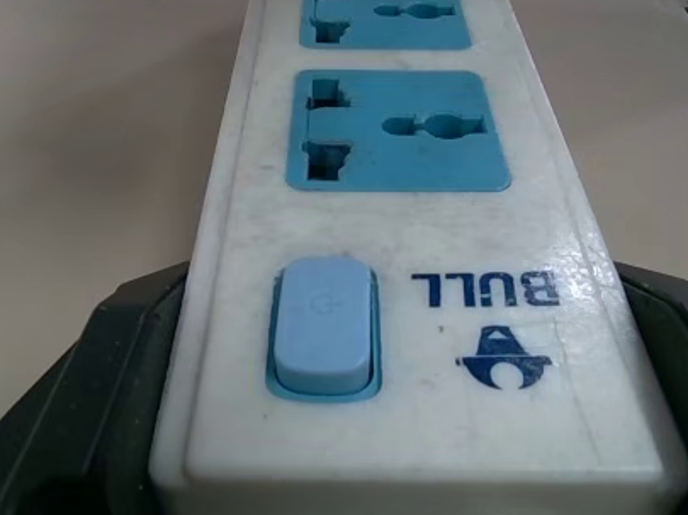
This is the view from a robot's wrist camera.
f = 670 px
1. What distance separates the strip at (394, 250) from the camera? Answer in centimetres.
8.7
2. What's the distance from my viewpoint to the spot at pixel (680, 60)? Answer in centimetres.
18.6
3. What distance is there between the spot at pixel (328, 333) and the strip at (394, 250)? Answer in centimetres.
1.8
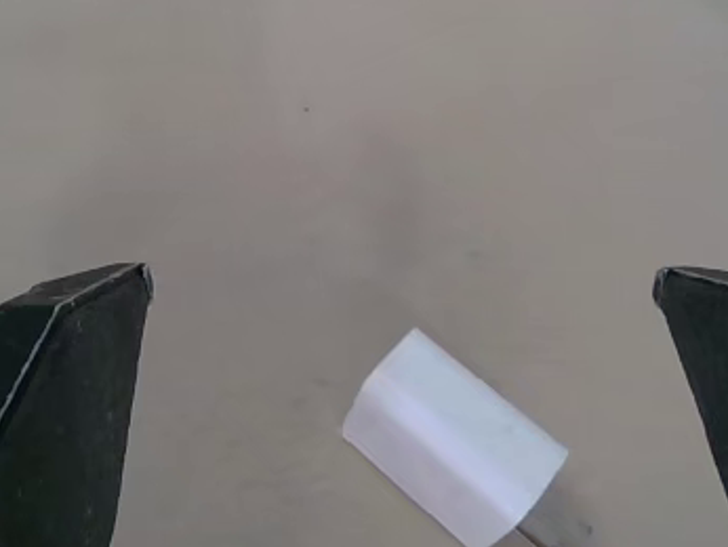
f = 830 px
4. What distance separates the white charger at (457, 442) from the camera? Answer in centimetres.
19.5
5. What's the distance from my viewpoint to the spot at pixel (423, 367)? Answer in centimetres.
19.8
6. What distance is there between the spot at pixel (285, 253) and the spot at pixel (310, 301)? Answer in centimetres.
1.7
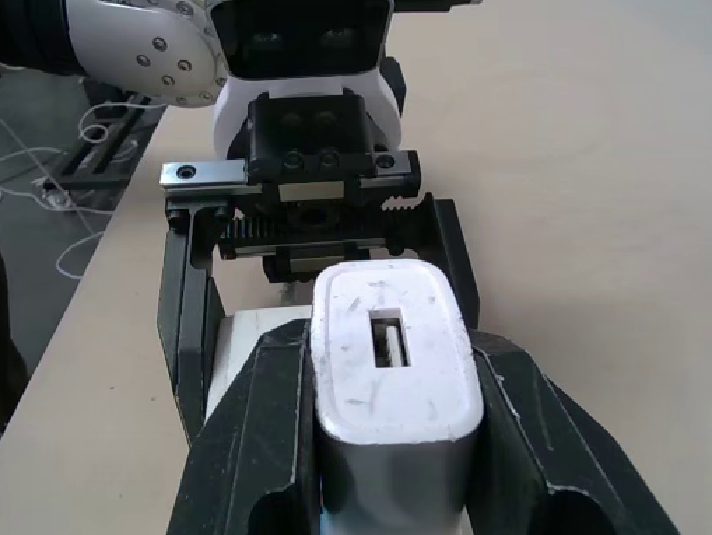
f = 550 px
7. What distance separates the spot at pixel (230, 409) from the camera? Answer in centimetres.
6.7
8. What's the distance from my viewpoint to the charger at (393, 360)? Answer in centimetres.
7.9
9. What distance is there between the spot at pixel (230, 409) and the charger at (393, 360)? Answer in centimetres.
2.4
